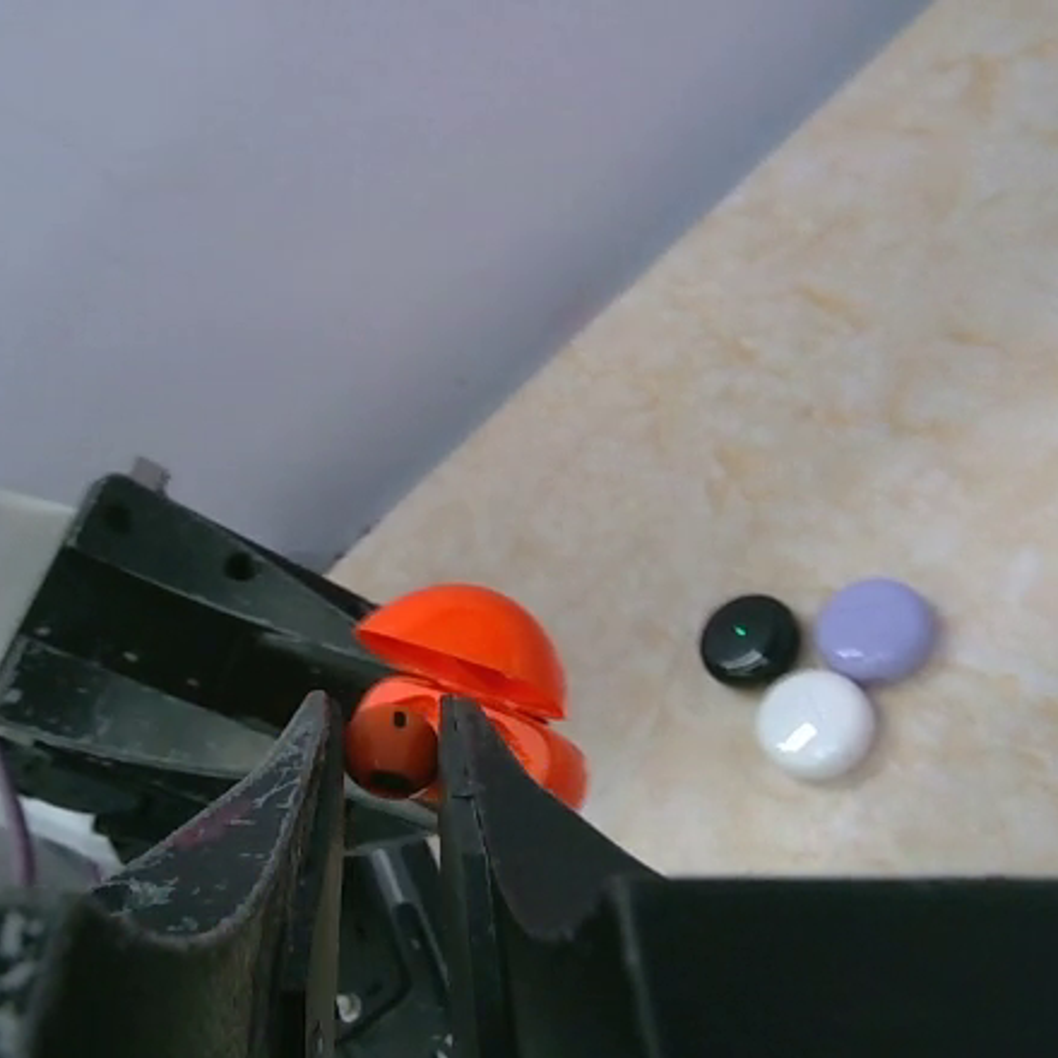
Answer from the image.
Q: will need to grip the purple disc at (874, 623), how wide is it
A: 1.9 inches.
Q: For this image, determine the depth of the purple disc at (874, 623).
A: 16.2 inches.
